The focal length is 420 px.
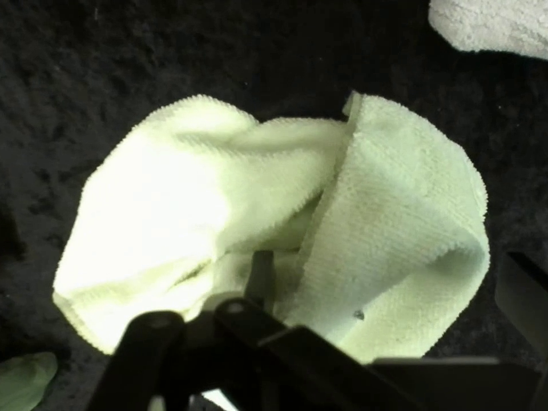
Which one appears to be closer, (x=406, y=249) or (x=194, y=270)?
(x=406, y=249)

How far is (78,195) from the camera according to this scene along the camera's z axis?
0.720 feet

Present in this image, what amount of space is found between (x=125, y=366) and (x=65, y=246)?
0.15 meters

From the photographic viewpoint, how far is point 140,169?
18.4 cm

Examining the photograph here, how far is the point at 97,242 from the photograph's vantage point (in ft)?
0.66

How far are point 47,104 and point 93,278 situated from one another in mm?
84

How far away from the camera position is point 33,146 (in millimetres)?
212

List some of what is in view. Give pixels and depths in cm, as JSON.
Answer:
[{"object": "pale green towel", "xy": [392, 188], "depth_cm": 14.0}]

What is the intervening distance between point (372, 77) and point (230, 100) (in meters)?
0.07

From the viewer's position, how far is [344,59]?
195 millimetres

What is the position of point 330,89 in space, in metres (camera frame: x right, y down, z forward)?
(0.027, -0.055, 0.199)

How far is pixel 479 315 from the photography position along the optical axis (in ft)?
0.78

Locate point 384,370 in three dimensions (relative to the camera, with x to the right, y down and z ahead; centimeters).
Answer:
(2.4, 3.6, 8.9)

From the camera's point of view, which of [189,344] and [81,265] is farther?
[81,265]

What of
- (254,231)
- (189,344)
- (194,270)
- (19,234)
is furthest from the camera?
(19,234)

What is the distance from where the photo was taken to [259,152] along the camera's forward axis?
0.17 meters

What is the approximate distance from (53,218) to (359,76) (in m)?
0.17

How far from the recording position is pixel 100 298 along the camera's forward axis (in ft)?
0.67
